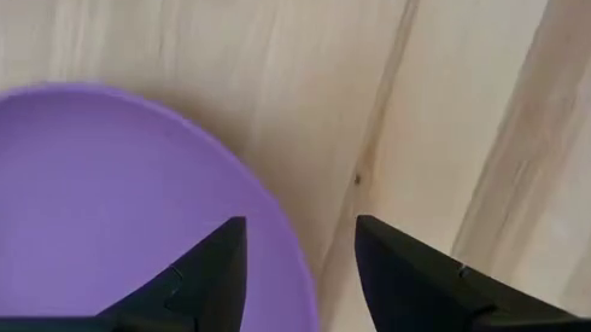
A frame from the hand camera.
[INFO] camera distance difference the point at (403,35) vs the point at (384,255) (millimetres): 65
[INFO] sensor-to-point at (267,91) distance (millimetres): 160
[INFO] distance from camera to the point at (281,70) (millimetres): 158
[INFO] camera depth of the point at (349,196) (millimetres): 165
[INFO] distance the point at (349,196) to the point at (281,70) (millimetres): 58
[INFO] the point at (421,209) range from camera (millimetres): 164
